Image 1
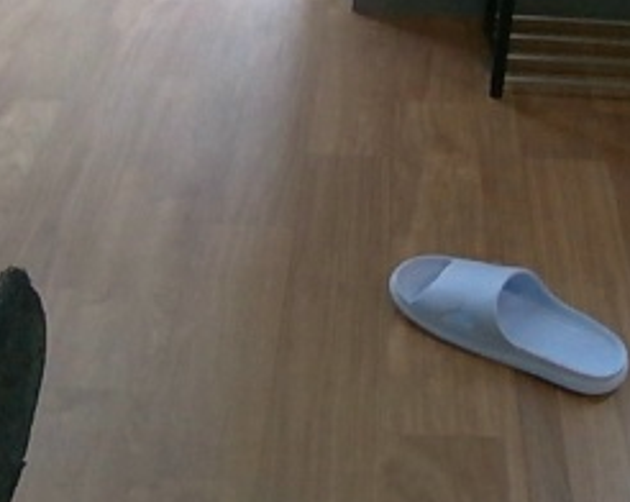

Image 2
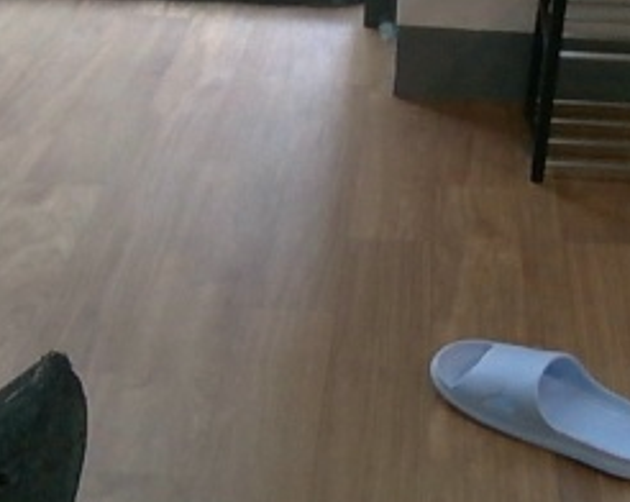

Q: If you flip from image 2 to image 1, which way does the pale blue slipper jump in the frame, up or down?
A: up
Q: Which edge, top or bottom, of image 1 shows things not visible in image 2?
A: bottom
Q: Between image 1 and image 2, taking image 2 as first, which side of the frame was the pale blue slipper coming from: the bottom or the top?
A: the bottom
